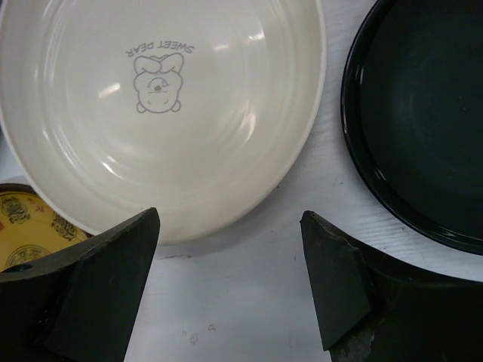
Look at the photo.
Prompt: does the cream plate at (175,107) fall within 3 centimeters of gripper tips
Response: No

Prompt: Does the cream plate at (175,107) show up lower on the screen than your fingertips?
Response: No

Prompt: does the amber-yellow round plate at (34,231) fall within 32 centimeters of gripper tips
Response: Yes

